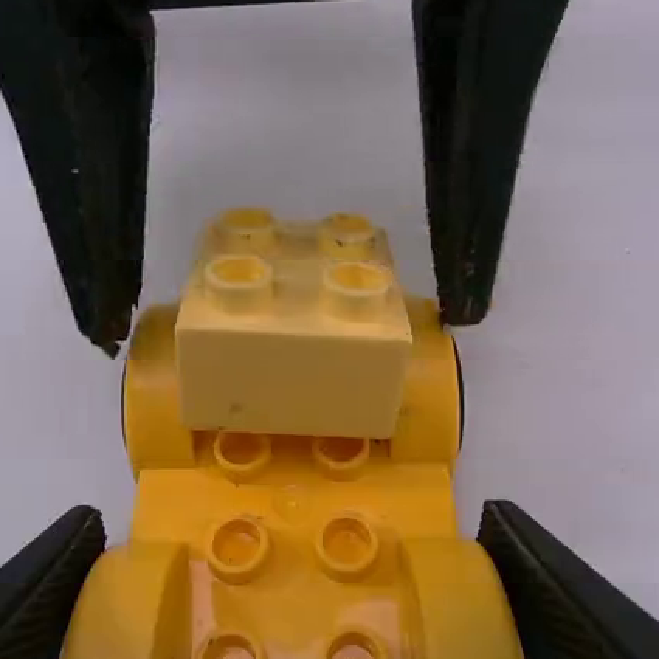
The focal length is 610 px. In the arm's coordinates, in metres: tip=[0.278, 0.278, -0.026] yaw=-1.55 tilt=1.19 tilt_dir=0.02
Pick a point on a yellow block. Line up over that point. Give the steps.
Yellow block: pixel (292, 318)
Going straight down, the gripper lands at: (300, 540)
Offset right in the image ≈ -0.001 m
Offset up in the image ≈ 0.020 m
Image right, in the arm's axes = (cos(yaw), sin(yaw)) = (cos(-1.55), sin(-1.55)) = (0.021, -1.000)
Image up, in the arm's axes = (-sin(yaw), cos(yaw)) = (1.000, 0.021)
Move = offset right × image right + offset up × image up = -0.001 × (0.021, -1.000) + 0.020 × (1.000, 0.021) = (0.020, 0.001) m
New position = tip + move = (0.278, 0.278) + (0.020, 0.001) = (0.298, 0.279) m
Length of the move = √(0.020² + 0.001²) = 0.02002 m
Already lined up (within 0.02 m)? 0.02002 ≥ 0.02, so no
